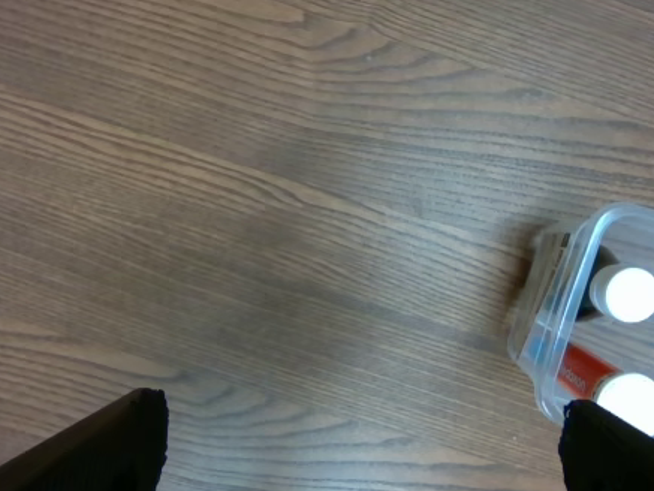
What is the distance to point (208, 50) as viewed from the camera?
1.197 feet

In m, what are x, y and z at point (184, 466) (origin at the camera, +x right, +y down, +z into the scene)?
(-0.108, 0.169, 0.378)

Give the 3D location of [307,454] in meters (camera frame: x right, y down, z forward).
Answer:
(-0.014, 0.160, 0.374)

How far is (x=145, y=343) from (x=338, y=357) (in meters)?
0.146

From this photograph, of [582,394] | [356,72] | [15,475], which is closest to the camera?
[15,475]

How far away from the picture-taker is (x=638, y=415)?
224 mm

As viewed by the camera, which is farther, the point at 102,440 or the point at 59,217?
the point at 59,217

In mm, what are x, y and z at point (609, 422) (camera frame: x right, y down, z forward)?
(47, 29, 77)

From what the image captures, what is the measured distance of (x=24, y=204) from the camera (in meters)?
0.375

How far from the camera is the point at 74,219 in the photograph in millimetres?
374

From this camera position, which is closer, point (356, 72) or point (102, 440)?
point (102, 440)

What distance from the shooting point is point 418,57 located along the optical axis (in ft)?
1.176

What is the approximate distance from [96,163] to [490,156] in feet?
0.964

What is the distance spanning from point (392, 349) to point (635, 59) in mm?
289

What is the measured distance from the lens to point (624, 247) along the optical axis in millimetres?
357

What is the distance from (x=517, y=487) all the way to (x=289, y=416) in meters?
0.187

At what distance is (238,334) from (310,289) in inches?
2.52

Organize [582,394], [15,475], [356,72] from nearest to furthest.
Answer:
[15,475]
[582,394]
[356,72]

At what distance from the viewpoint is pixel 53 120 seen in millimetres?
372

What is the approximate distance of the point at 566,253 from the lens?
0.284 m

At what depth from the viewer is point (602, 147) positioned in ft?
1.166

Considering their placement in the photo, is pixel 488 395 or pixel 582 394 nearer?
pixel 582 394

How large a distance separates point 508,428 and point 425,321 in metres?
0.107
